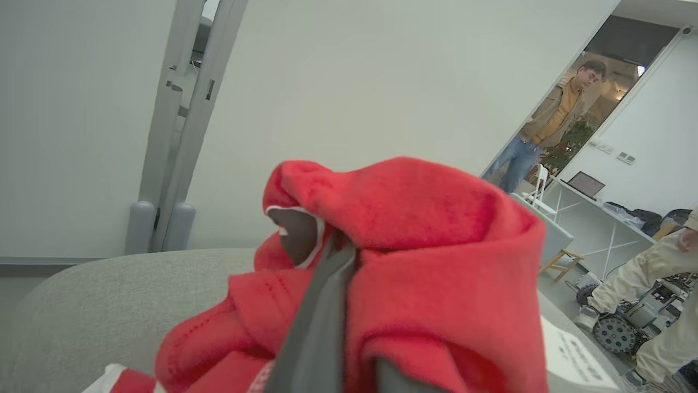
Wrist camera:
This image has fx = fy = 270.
(1) Which is the closer of the two, point <117, 273> or point <489, 49>?
Solution: Point <117, 273> is closest.
(2) What's the straight distance from point <58, 191> over to point <431, 19>?
Solution: Around 77.4 cm, point to point.
(3) Straight-line distance, point <490, 136> to point <117, 273>?
Solution: I get 104.3 cm.
(4) Find which of point <431, 19> and point <490, 136> lies farther from the camera.
Solution: Point <490, 136> is more distant.
(5) Depth reading at point <58, 191>?
Solution: Point <58, 191> sits about 43.2 cm away.
(6) Give the 3D distance separating point <412, 132> and point <489, 49>.
Solution: 28.8 cm
(7) Is point <52, 263> in excess of 30 cm from the lens?
Solution: yes
(8) camera to point <412, 132> distance pls
Solution: Looks like 74.9 cm.
